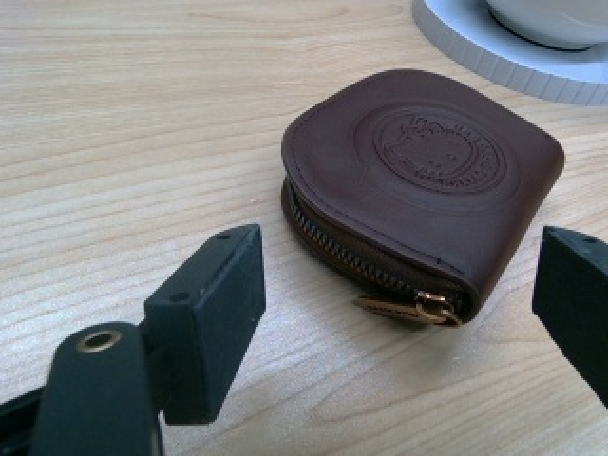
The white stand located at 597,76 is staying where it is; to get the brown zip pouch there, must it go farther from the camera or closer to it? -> Farther
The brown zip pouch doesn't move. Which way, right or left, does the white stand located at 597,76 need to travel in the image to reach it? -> Left
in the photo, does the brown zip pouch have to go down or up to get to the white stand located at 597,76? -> Up
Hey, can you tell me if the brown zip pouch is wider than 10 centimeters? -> Nope
